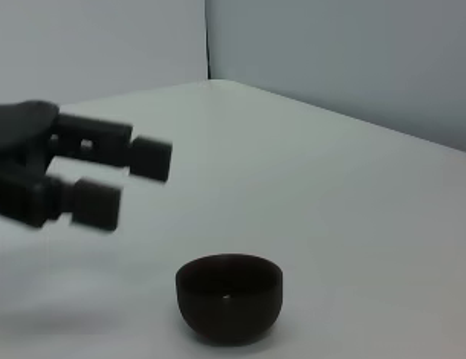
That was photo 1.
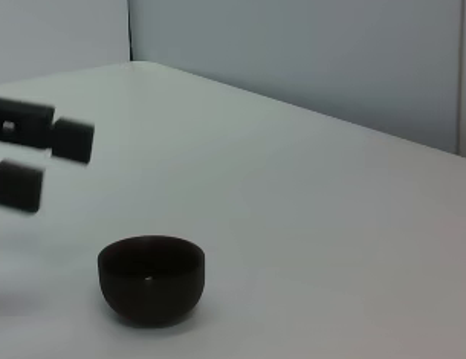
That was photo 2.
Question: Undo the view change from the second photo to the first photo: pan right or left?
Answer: Right

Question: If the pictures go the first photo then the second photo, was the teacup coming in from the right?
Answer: Yes

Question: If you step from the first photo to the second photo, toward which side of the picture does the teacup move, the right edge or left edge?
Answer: Left edge

